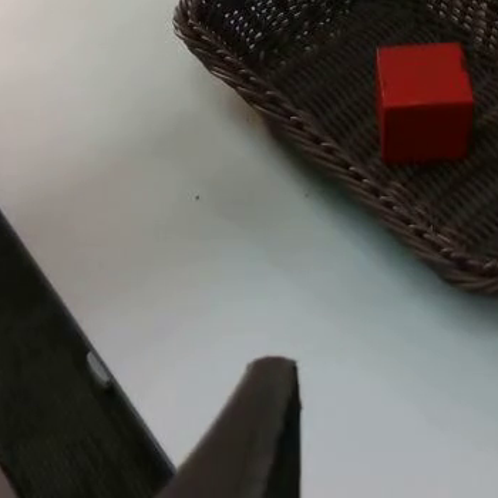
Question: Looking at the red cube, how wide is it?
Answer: About 2.1 in.

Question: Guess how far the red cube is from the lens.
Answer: Estimated at 18.8 in.

